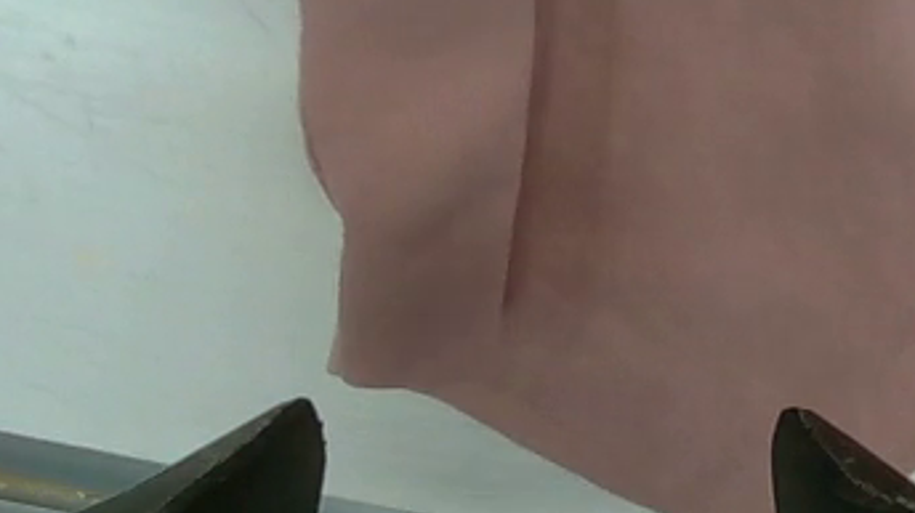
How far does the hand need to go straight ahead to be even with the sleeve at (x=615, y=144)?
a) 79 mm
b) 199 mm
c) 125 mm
a)
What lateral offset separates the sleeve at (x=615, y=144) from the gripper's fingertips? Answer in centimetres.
1.1 cm to the right
